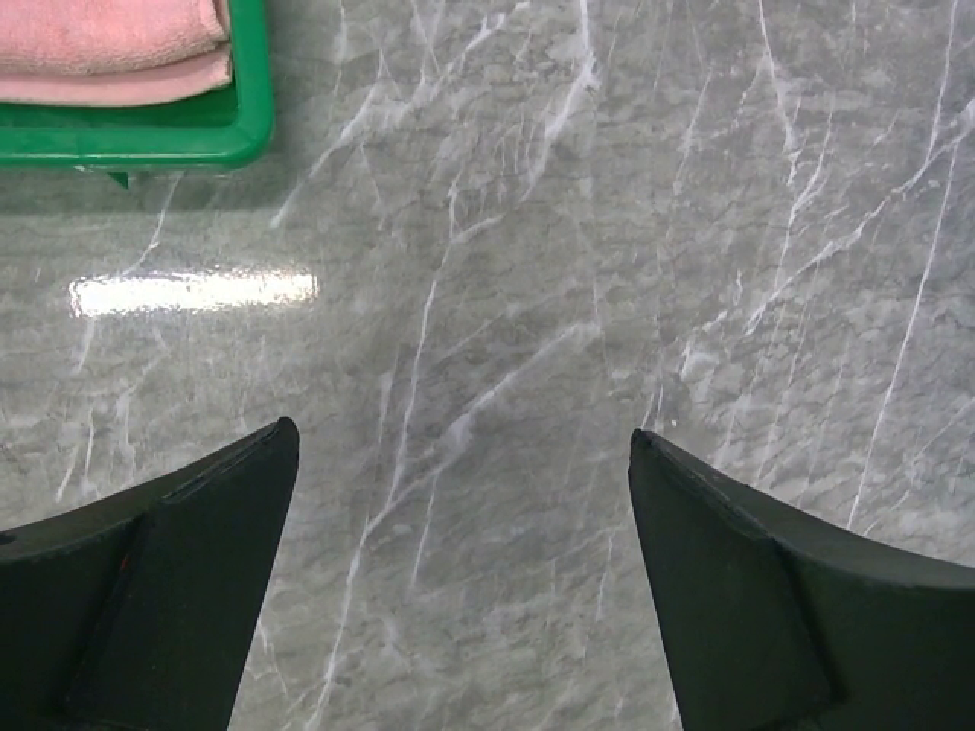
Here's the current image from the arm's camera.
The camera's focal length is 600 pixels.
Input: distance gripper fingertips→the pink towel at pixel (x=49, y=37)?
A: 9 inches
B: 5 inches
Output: A
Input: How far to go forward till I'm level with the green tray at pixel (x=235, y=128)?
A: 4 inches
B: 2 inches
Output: A
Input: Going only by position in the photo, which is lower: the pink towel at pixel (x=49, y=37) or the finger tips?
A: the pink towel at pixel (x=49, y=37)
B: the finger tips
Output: B
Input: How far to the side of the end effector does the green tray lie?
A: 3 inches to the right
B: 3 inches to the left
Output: B
